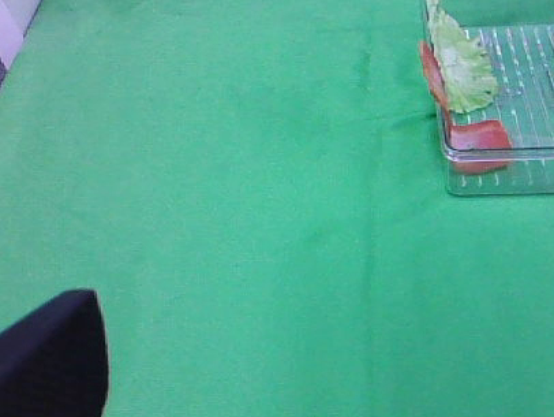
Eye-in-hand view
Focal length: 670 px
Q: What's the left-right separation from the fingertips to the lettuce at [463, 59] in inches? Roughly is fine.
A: right 4 in
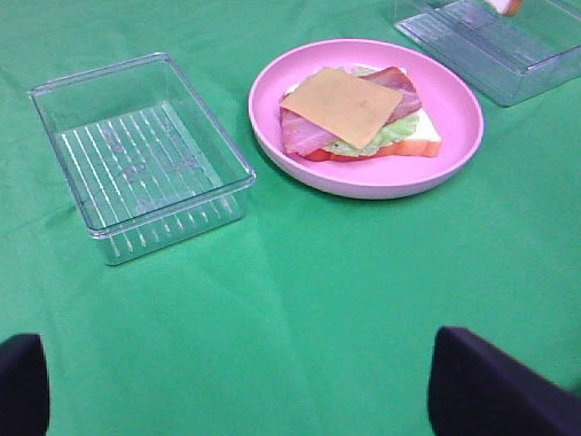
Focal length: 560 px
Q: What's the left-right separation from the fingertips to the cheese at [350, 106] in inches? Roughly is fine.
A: right 4 in
